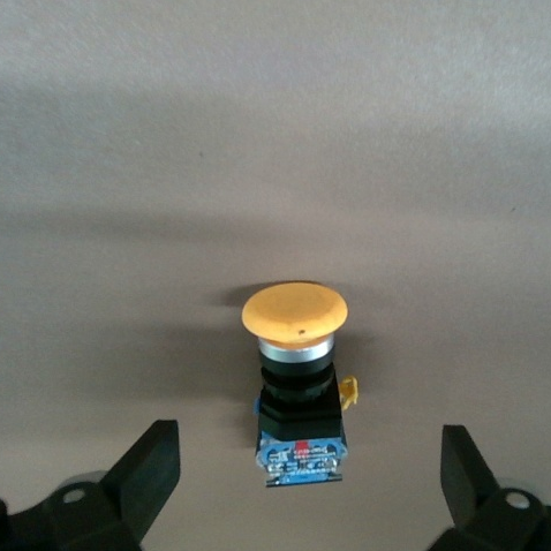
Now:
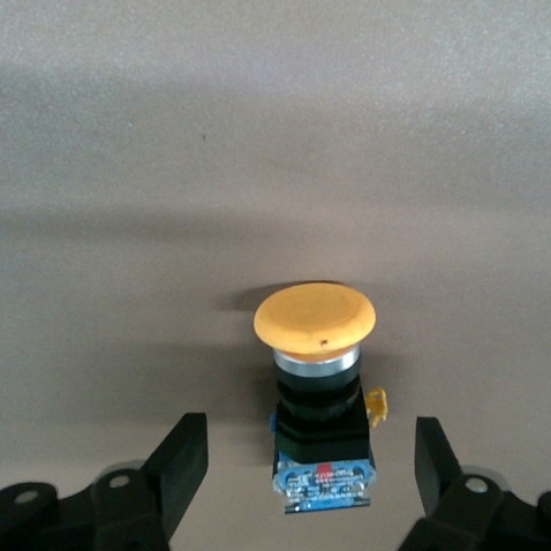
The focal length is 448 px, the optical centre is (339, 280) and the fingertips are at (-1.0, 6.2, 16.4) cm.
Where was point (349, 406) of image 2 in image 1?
[324, 389]
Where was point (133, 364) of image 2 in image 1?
[131, 351]
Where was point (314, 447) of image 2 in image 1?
[292, 426]
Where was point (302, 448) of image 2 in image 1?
[282, 427]
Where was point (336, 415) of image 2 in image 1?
[312, 397]
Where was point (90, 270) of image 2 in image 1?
[96, 268]
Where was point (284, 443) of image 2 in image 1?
[266, 422]
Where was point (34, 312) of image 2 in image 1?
[45, 305]
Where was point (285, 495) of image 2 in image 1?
[266, 469]
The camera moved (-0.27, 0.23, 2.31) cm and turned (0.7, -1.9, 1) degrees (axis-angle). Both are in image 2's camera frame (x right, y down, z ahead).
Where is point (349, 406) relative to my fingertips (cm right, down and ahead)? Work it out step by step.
Same point in image 1: (324, 389)
Lens distortion: small
Without the rotation = (324, 389) rotated by (-0.7, 1.9, -1) degrees = (341, 395)
Disparity in y = 395 - 406 = -11 px
Pixels from centre = 395 - 280 = 115 px
Depth = (focal length * move down - pixels from centre * move ahead) / disparity = (448 * 0.23 - 115 * 2.31) / (-11) = (103.04 - 265.65) / (-11) = -162.61 / (-11) = 14.8 cm
Right of the camera = (x - centre x) * depth / focal length = (349 - 339) * 14.8 / 448 = 0.3 cm
Down from the camera = (y - centre y) * depth / focal length = (406 - 280) * 14.8 / 448 = 4.2 cm
Offset = (right, down, depth) - fingertips = (0.3, 4.2, 14.8) - (-1.0, 6.2, 16.4) = (1.3, -2.0, -1.6) cm
Is that point where the fingertips would close? no
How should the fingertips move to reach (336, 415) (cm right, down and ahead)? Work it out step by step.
Same point in image 1: (312, 397)
Lens distortion: small
Without the rotation = (312, 397) rotated by (-0.7, 1.9, -1) degrees = (329, 403)
Disparity in y = 403 - 415 = -12 px
Pixels from centre = 403 - 280 = 123 px
Depth = (focal length * move down - pixels from centre * move ahead) / disparity = (448 * 0.23 - 123 * 2.31) / (-12) = (103.04 - 284.13) / (-12) = -181.09 / (-12) = 15.1 cm
Right of the camera = (x - centre x) * depth / focal length = (336 - 339) * 15.1 / 448 = -0.1 cm
Down from the camera = (y - centre y) * depth / focal length = (415 - 280) * 15.1 / 448 = 4.6 cm
Offset = (right, down, depth) - fingertips = (-0.1, 4.6, 15.1) - (-1.0, 6.2, 16.4) = (0.9, -1.6, -1.3) cm
Is that point where the fingertips would close? maybe
